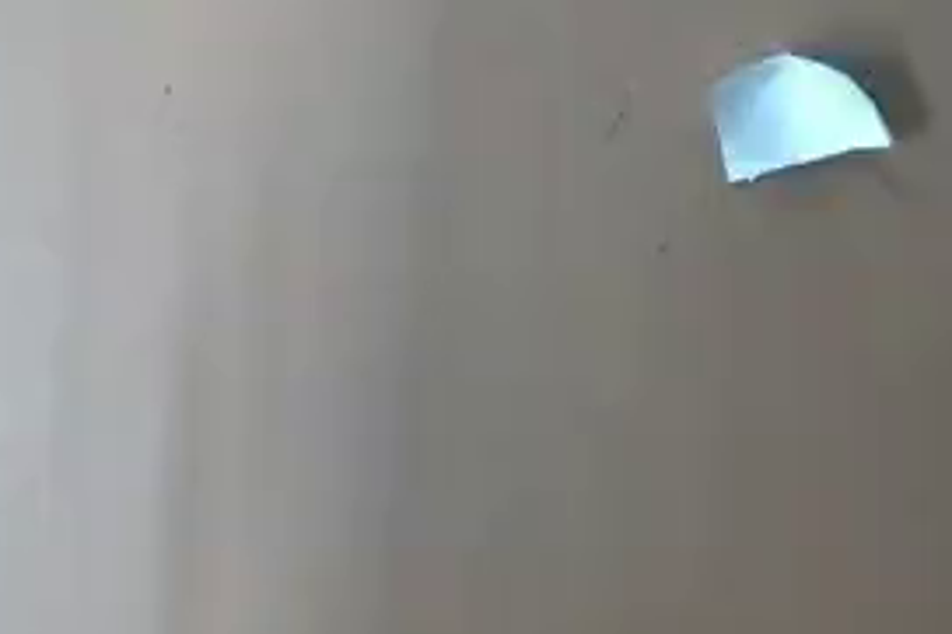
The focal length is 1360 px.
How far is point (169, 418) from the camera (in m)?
0.609
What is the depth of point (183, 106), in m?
0.583
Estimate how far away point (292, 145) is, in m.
0.585
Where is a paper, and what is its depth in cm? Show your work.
Pixel: (785, 110)
Endpoints: (718, 128), (865, 93)
Size in pixels = √((865 − 718)² + (128 − 93)²) = 151 px
Real size ≈ 6.1 cm
Distance = focal length × real size / size in pixels = 1360 × 6.1 / 151 = 54.9 cm
